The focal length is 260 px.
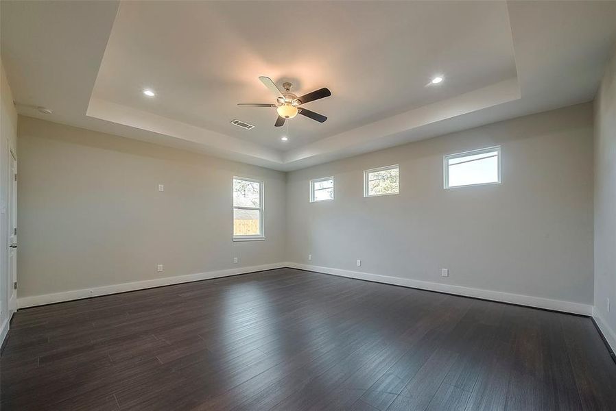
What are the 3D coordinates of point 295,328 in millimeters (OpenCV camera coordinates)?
(-131, 1347, 2818)

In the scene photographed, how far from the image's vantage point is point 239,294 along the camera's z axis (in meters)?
4.20

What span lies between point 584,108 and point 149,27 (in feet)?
16.7

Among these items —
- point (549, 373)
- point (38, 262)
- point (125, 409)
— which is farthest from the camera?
point (38, 262)

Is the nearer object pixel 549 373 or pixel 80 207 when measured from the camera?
pixel 549 373

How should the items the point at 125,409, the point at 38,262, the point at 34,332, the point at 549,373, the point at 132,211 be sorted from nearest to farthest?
the point at 125,409 → the point at 549,373 → the point at 34,332 → the point at 38,262 → the point at 132,211

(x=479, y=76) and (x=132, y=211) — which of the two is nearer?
(x=479, y=76)

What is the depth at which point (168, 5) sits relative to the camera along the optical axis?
210cm

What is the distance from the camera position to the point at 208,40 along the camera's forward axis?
249 centimetres

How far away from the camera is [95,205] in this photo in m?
4.20

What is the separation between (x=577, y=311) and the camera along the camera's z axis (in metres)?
3.25

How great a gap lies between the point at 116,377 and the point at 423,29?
385cm

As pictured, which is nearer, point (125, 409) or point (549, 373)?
point (125, 409)

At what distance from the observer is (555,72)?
2.65 metres

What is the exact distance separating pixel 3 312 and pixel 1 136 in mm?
1712

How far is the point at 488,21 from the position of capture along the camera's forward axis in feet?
7.43

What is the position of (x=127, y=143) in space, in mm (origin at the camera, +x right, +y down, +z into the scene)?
(-3198, -1103, 4574)

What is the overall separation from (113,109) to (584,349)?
626cm

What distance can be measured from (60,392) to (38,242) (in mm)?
3050

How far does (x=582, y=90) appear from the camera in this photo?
301cm

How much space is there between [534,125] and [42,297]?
7393 mm

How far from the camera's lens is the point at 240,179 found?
6262 mm

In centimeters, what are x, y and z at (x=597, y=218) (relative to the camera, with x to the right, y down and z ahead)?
(340, 16, 302)
